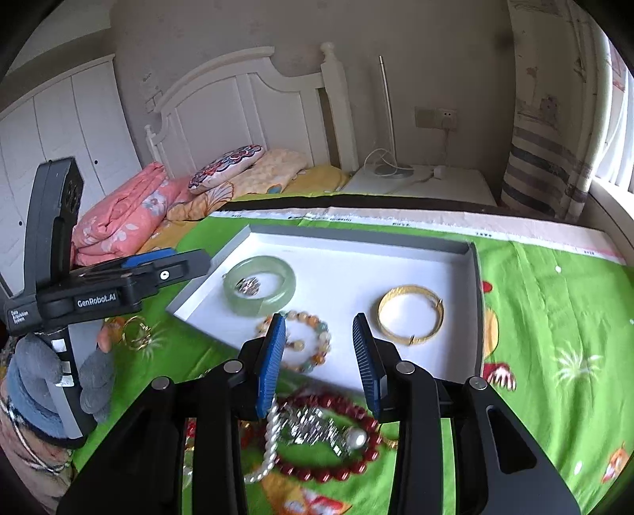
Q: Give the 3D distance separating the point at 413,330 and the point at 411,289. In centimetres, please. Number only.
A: 4.4
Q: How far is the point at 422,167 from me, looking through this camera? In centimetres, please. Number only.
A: 86.0
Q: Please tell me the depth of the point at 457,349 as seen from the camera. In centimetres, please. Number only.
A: 16.4
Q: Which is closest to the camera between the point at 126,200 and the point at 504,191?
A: point at 504,191
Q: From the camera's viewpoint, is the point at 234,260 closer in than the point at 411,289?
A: no
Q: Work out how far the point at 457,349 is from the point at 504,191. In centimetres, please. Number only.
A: 67.6
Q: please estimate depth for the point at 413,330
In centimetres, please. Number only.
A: 19.0
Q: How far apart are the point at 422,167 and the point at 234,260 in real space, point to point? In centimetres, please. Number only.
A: 84.4
